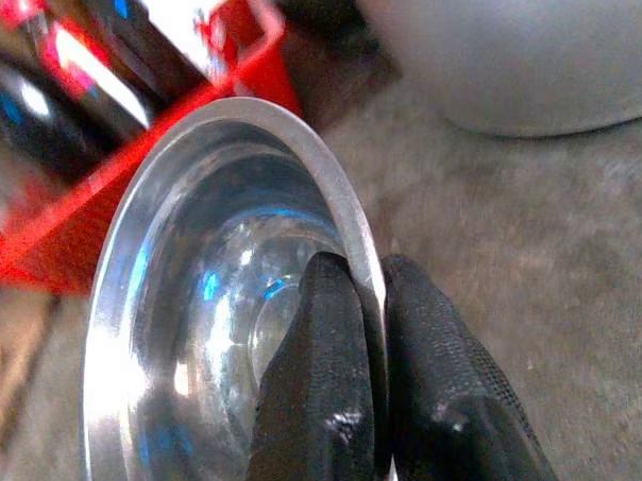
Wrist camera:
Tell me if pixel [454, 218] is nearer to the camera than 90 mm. Nope
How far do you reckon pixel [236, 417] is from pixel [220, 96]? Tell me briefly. Approximately 198 mm.
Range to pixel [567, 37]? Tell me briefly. 147 mm or so.
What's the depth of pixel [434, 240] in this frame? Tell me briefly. Close to 213 mm.
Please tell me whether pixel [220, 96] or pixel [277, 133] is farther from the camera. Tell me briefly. Looks like pixel [220, 96].
